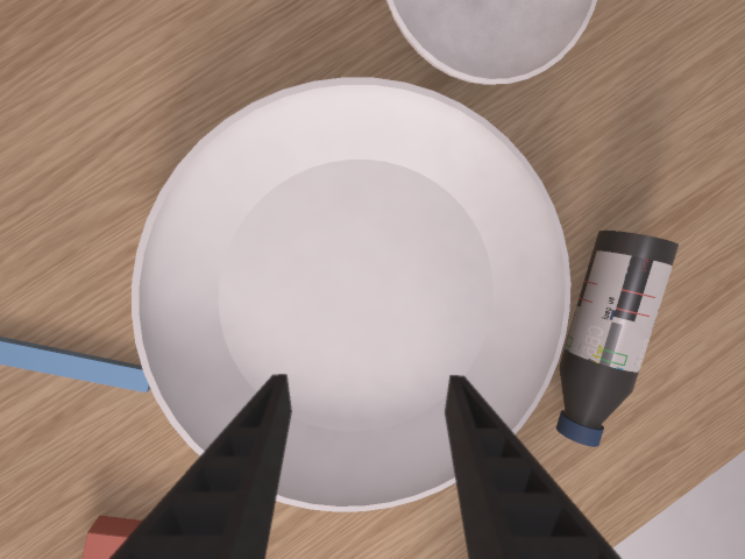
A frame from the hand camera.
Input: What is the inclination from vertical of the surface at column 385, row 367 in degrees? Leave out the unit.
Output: 90
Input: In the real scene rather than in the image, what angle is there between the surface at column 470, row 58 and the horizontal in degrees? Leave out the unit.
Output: 32
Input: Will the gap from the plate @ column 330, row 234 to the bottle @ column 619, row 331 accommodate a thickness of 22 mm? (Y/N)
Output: N
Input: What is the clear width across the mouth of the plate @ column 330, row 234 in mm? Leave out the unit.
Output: 272
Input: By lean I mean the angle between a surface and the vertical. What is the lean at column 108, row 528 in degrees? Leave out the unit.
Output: 1
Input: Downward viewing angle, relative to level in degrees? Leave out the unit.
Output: 78
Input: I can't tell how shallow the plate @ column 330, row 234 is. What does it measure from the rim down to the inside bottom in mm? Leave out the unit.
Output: 30
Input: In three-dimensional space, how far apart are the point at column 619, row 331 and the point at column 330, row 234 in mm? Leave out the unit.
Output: 206
